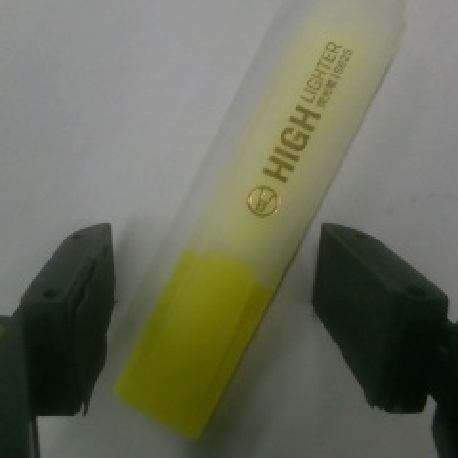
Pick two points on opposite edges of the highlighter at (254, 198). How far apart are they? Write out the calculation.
Physical size ≈ 2.7 cm
Endpoints: (217, 180), (305, 224)
Size in the image = √((305 − 217)² + (224 − 180)²) = 98 px
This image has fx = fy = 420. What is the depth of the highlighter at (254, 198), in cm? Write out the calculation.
Depth = focal length × physical size / size in the image = 420 × 2.7 / 98 = 11.6 cm
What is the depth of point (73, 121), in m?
0.122
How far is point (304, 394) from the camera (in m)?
0.112
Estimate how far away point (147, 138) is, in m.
0.120
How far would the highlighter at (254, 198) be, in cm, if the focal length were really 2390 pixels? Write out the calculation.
Depth = focal length × physical size / size in the image = 2390 × 2.7 / 98 = 65.8 cm
